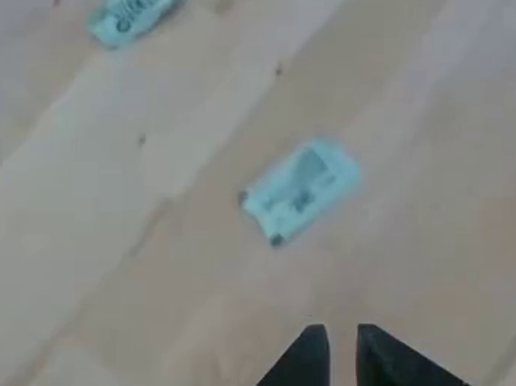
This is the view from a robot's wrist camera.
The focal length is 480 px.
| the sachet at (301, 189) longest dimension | 0.060 meters |
